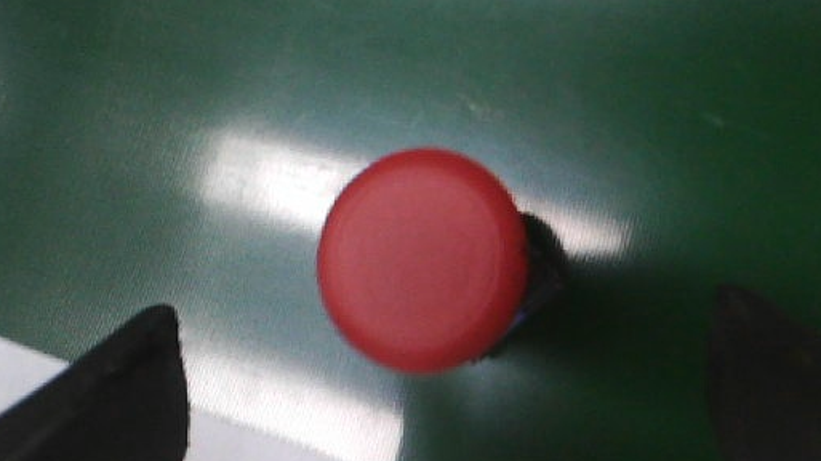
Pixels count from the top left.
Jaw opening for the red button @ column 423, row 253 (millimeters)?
30 millimeters
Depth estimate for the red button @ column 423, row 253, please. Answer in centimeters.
11.0 centimeters
